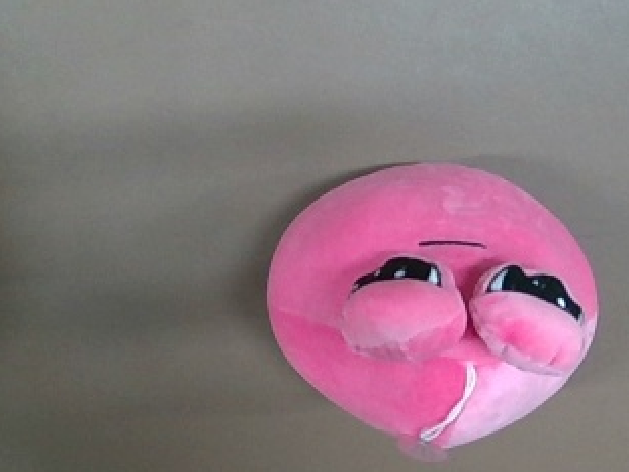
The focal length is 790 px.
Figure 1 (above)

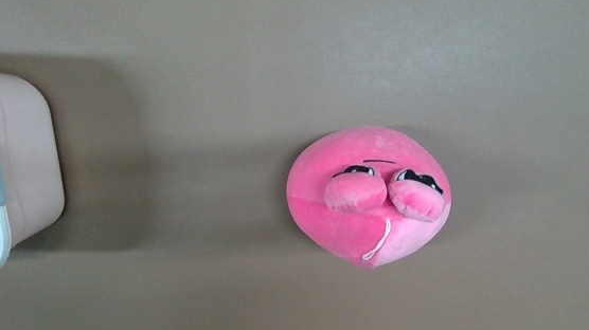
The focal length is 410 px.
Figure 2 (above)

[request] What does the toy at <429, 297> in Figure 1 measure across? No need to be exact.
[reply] 6 inches or so.
